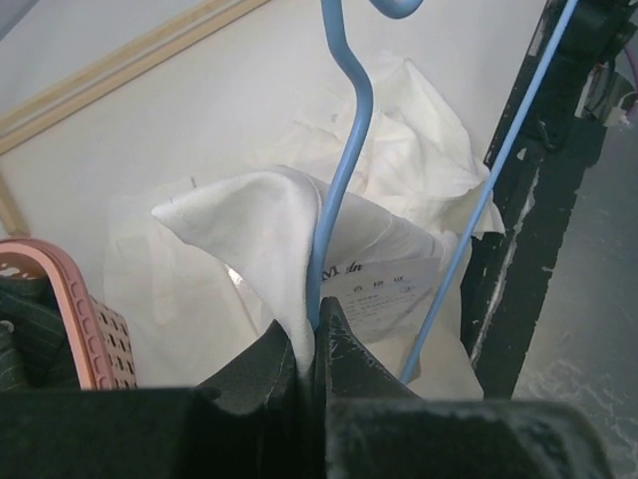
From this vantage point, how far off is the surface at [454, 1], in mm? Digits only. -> 630
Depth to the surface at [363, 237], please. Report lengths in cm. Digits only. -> 13.9
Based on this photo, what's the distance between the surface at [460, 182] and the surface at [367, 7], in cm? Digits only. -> 34.4
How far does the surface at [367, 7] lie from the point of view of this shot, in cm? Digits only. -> 63.8
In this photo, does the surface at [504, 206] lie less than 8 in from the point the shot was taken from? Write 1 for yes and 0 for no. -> 0
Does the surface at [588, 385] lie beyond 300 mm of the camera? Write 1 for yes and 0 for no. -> 1
